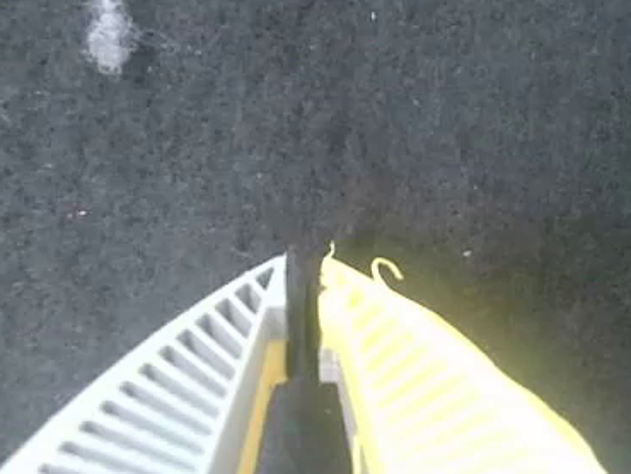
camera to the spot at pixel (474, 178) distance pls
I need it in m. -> 0.132 m, roughly.
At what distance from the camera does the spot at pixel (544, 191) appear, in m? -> It's roughly 0.131 m from the lens.
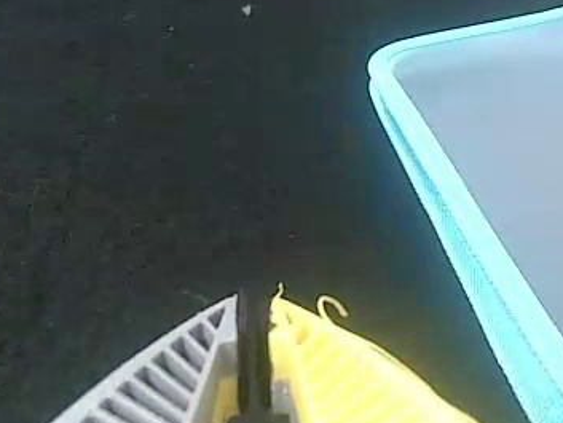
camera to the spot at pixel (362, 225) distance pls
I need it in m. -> 0.279 m, roughly.
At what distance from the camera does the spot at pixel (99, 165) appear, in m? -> It's roughly 0.311 m from the lens.
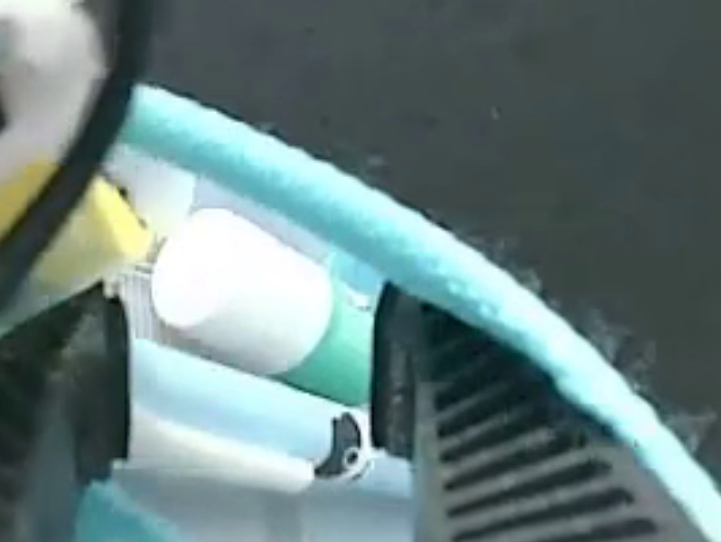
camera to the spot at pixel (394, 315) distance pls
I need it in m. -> 0.123 m, roughly.
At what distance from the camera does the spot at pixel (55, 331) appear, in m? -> It's roughly 0.120 m from the lens.
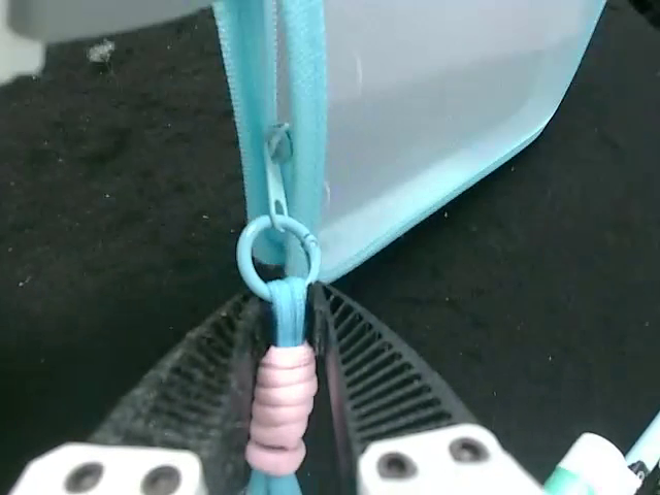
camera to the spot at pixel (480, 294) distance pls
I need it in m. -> 0.234 m, roughly.
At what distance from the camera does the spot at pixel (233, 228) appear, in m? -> It's roughly 0.212 m from the lens.
